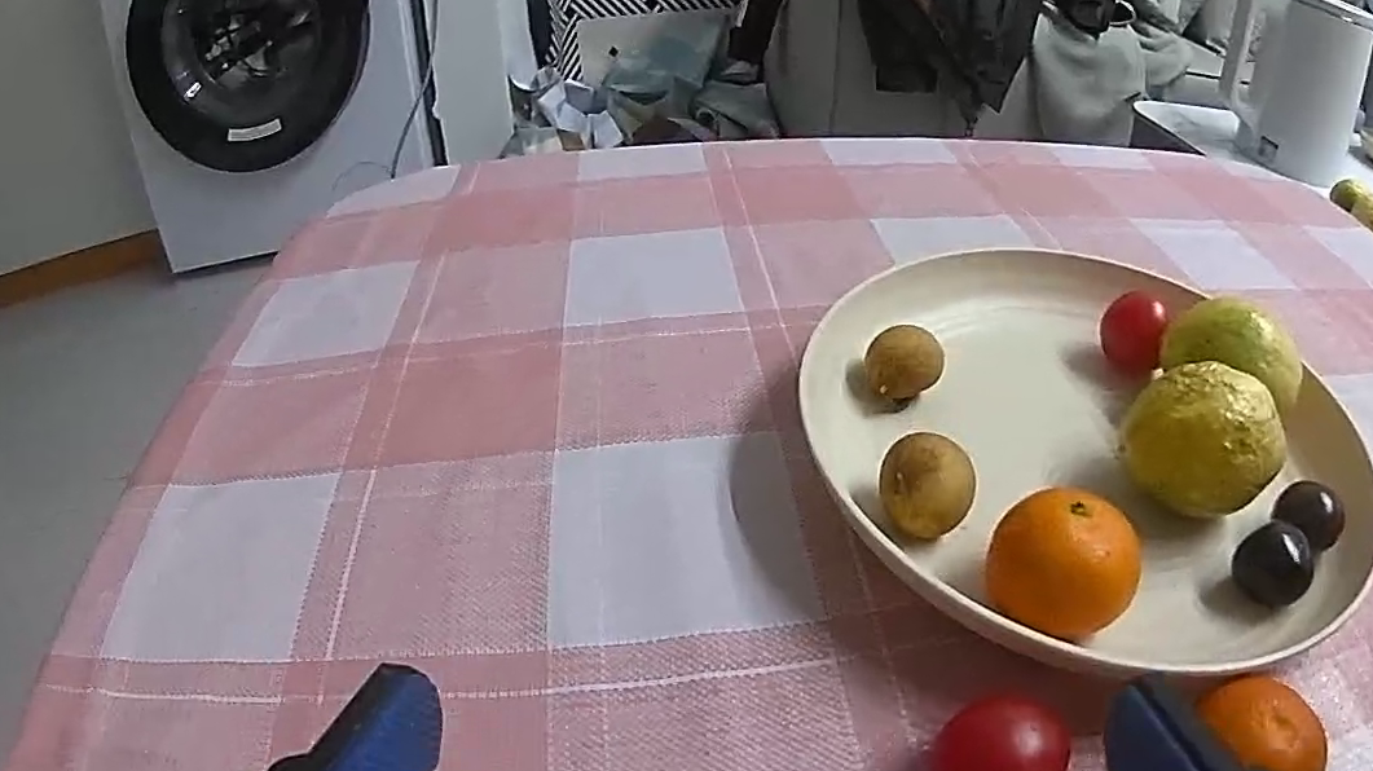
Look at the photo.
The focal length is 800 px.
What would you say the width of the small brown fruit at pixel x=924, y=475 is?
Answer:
3.1 centimetres.
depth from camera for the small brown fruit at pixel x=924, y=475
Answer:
25.2 centimetres.
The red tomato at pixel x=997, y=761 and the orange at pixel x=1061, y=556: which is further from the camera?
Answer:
The orange.
